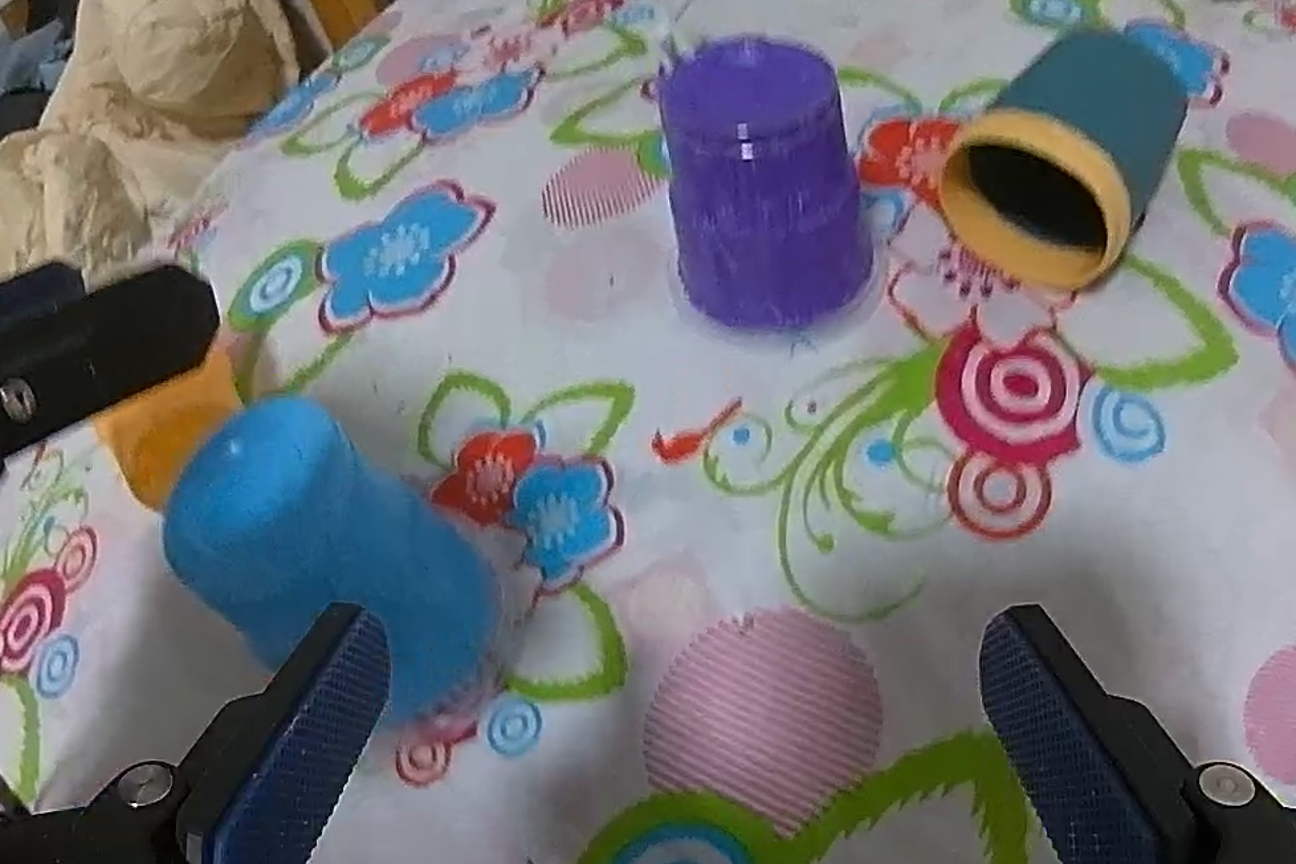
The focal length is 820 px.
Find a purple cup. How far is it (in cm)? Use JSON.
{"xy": [766, 200], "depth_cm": 22.8}
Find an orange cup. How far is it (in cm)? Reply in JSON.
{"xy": [170, 422], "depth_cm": 23.8}
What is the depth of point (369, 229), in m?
0.362
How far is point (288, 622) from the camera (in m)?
0.160
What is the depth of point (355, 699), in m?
0.100
